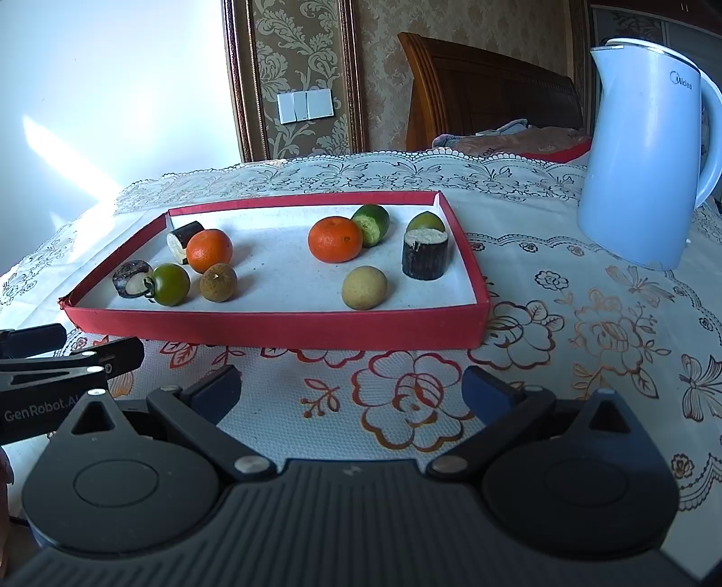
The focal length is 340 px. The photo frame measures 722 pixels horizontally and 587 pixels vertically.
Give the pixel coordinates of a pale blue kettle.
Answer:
(645,154)

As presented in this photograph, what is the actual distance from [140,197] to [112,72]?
0.430 m

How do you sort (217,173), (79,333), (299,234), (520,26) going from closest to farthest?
(79,333) → (299,234) → (217,173) → (520,26)

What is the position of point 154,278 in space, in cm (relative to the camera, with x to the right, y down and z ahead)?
(-15.5, -0.6, 23.2)

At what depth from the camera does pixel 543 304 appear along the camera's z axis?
21.6cm

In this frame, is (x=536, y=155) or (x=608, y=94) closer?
(x=608, y=94)

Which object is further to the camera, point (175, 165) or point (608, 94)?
point (175, 165)

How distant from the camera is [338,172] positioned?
0.517 m

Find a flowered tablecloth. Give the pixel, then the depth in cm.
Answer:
(405, 407), 16.4 cm

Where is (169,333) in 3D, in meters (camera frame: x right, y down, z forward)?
(-0.123, 0.032, 0.203)

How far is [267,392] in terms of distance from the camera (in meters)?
0.177

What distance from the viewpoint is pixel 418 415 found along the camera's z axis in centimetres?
15.8

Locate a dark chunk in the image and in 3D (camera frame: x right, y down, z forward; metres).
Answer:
(424, 253), at (0.052, -0.024, 0.236)

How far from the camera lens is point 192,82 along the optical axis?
70.3cm

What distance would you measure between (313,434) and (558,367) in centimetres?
14.4

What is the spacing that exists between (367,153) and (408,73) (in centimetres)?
77.6

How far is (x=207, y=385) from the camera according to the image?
97mm

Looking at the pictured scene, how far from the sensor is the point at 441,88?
1034mm

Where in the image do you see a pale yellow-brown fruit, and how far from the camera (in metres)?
[363,287], 0.216 metres

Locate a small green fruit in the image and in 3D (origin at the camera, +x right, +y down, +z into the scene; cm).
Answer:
(424, 222), at (5.9, -5.1, 26.4)

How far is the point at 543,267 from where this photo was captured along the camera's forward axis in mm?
255

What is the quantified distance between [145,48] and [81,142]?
0.302 m
